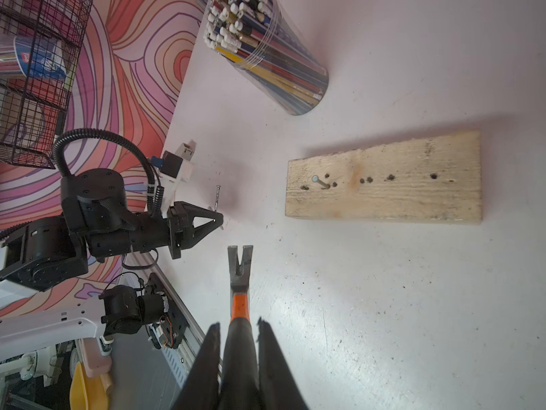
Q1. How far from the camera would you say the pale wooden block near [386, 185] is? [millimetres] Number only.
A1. 276

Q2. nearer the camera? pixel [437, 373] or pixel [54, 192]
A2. pixel [437, 373]

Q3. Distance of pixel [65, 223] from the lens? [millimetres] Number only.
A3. 281

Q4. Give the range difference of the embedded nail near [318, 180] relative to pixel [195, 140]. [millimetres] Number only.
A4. -271

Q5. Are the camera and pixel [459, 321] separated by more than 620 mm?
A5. No

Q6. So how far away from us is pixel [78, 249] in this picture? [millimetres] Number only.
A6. 276

